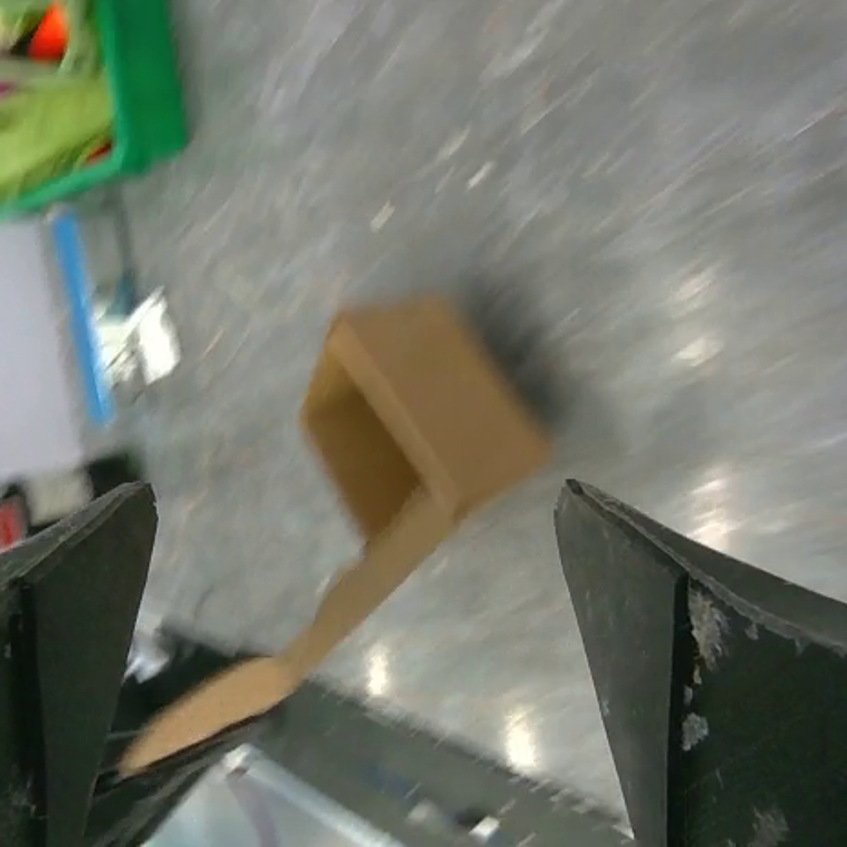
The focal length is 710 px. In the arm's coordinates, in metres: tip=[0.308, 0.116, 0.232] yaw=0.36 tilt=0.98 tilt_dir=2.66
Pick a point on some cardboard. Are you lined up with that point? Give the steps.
Cardboard: pixel (416, 427)
Spot straight below the gripper: (717, 371)
Offset right in the picture ≈ -0.087 m
Offset up in the picture ≈ -0.022 m
Picture right, in the arm's axes = (cos(yaw), sin(yaw)) = (cos(0.36), sin(0.36)) = (0.936, 0.352)
Picture up, in the arm's axes = (-sin(yaw), cos(yaw)) = (-0.352, 0.936)
Move = offset right × picture right + offset up × picture up = -0.087 × (0.936, 0.352) + (-0.022) × (-0.352, 0.936) = (-0.074, -0.051) m
New position = tip + move = (0.308, 0.116) + (-0.074, -0.051) = (0.234, 0.065) m
Distance to move = √((-0.074)² + (-0.051)²) = 0.090 m
Lined up (within 0.02 m)? 0.090 ≥ 0.02, so no
